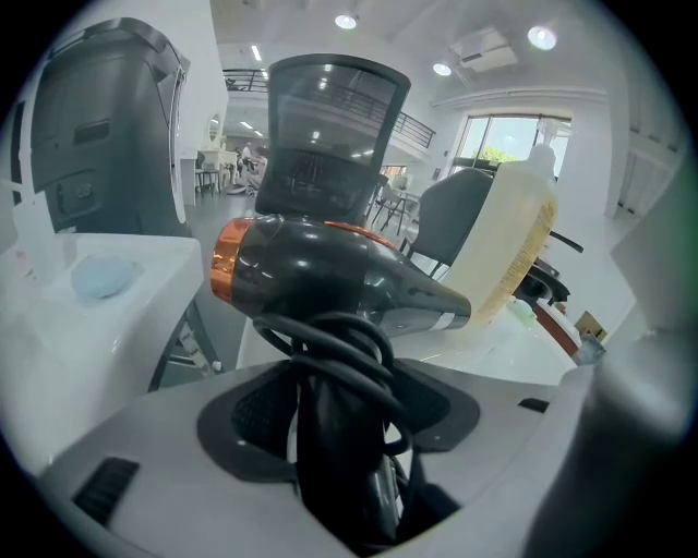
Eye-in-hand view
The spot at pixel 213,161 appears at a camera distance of 73.6 inches.
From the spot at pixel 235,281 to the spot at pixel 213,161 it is 131.7 inches.
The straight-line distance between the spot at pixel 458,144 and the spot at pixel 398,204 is 167.2 inches.
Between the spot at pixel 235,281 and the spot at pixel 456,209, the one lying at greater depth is the spot at pixel 456,209.
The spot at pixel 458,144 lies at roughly 150.5 inches from the camera.
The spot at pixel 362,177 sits 21.6 inches from the camera.
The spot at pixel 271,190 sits 22.9 inches from the camera.
